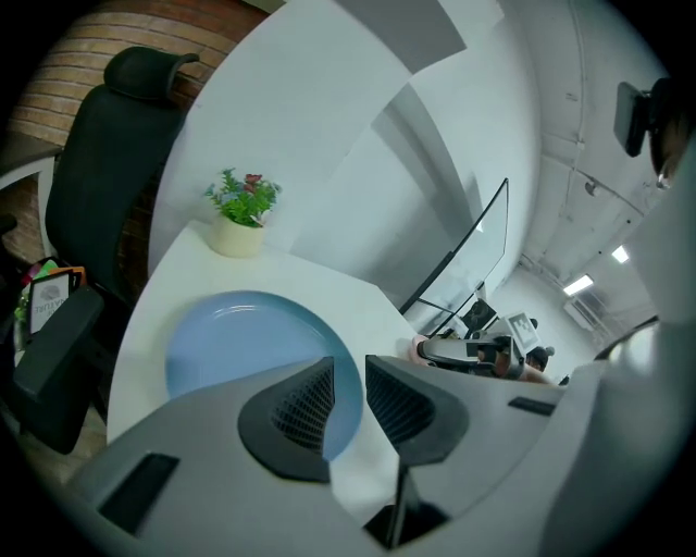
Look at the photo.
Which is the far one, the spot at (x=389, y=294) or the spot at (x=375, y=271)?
My answer is the spot at (x=389, y=294).
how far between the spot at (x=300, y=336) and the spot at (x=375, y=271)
85.1 cm or so.
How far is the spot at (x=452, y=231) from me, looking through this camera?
Its depth is about 120.2 cm.
